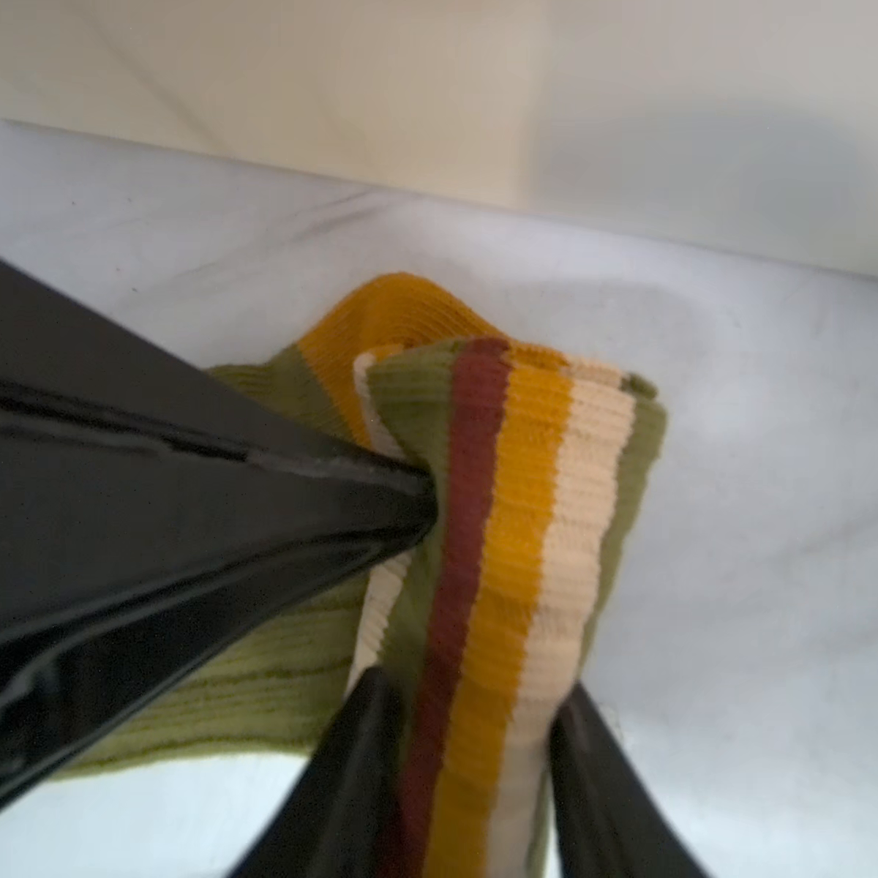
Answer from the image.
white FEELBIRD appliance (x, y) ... not in frame
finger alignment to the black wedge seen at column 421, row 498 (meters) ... 0.01 left, 0.03 up
